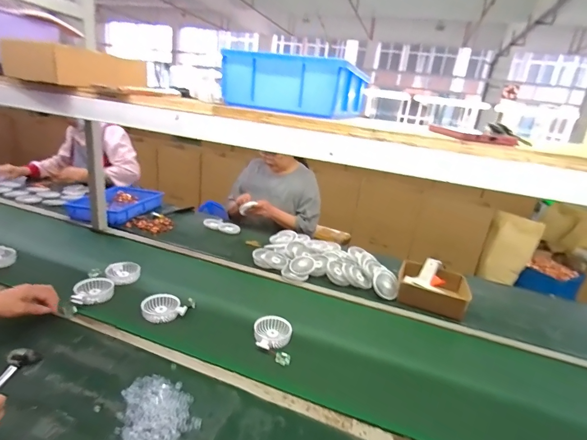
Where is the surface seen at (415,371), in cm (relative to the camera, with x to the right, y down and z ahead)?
(32.9, 40.8, 90.6)

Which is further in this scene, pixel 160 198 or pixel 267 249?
pixel 160 198

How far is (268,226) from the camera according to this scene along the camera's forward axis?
158.5 cm

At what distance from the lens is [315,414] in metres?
0.64

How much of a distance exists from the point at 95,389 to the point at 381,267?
87.4 cm

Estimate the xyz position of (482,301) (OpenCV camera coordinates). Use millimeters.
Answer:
(653, 282, 1160)

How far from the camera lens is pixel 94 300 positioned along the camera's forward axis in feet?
2.87

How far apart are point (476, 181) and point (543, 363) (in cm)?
64.1

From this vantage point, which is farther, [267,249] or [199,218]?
[199,218]

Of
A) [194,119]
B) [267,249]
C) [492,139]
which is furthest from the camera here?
[267,249]

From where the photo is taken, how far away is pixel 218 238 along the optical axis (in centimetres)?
140.1

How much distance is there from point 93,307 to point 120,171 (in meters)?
1.02

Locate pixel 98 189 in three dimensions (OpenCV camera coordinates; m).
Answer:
(-0.745, -0.116, 1.285)

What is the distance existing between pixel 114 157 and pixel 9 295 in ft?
3.80

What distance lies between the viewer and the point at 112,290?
35.97 inches

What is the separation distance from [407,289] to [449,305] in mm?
121

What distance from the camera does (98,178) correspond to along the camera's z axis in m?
1.28

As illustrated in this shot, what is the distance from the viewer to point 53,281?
1.08 metres

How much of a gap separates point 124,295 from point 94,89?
553 mm

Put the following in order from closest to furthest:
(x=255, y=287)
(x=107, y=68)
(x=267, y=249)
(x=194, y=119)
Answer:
(x=194, y=119)
(x=107, y=68)
(x=255, y=287)
(x=267, y=249)

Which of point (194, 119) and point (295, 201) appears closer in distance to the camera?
point (194, 119)

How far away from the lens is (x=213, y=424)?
0.59 metres

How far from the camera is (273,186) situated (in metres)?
1.56
